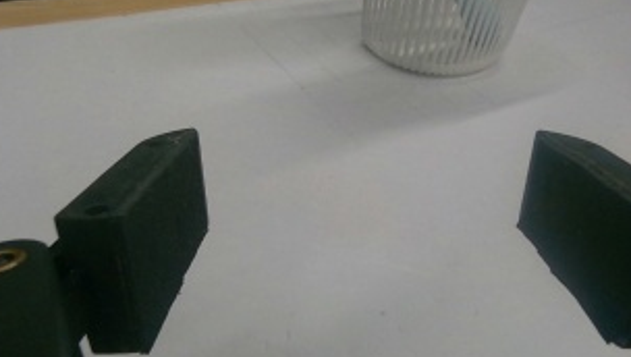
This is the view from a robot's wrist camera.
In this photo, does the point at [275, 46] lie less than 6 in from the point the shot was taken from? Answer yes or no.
no
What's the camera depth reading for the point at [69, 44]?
around 13.2 in
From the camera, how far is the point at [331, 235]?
around 8.8 in
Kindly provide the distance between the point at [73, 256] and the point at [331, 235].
around 6.2 in
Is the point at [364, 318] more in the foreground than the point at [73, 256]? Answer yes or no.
no
